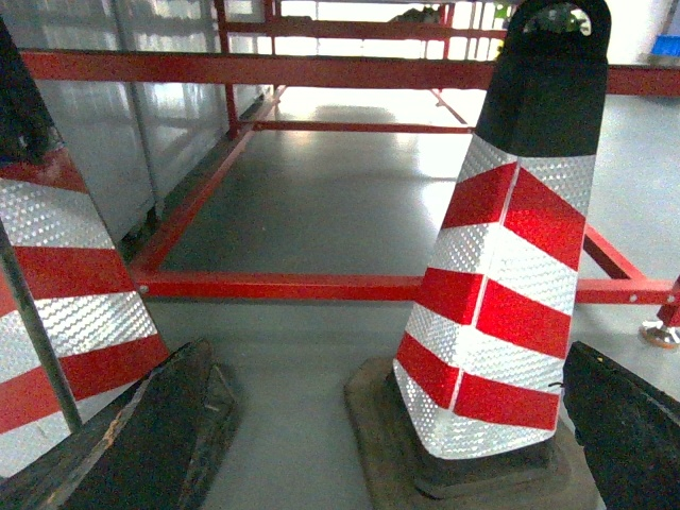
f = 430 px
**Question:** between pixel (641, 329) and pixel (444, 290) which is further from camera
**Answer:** pixel (641, 329)

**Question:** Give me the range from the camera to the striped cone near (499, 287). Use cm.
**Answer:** roughly 49.7 cm

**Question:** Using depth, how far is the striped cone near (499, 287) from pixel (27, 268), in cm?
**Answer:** roughly 49.1 cm

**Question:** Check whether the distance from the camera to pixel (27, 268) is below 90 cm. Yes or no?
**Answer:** yes

